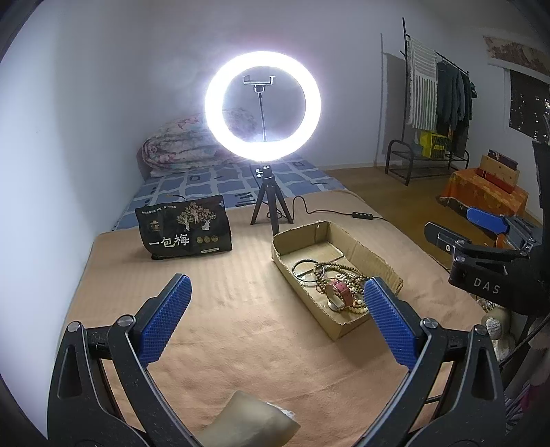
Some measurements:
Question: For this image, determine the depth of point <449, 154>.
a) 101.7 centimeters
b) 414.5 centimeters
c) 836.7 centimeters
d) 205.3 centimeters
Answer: d)

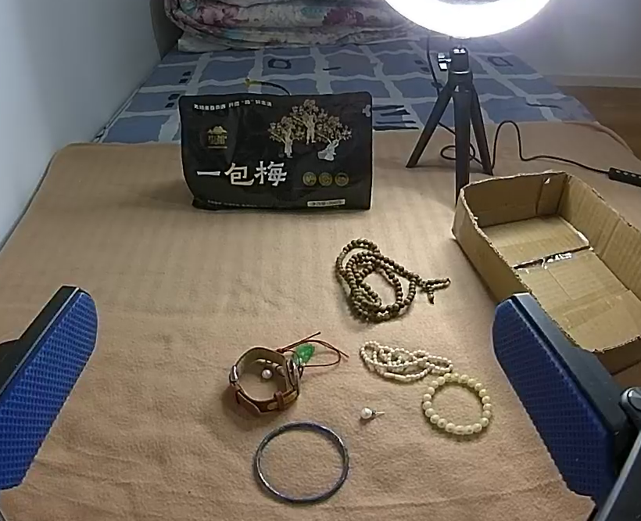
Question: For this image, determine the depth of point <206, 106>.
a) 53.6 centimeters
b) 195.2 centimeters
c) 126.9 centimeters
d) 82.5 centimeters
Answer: a)

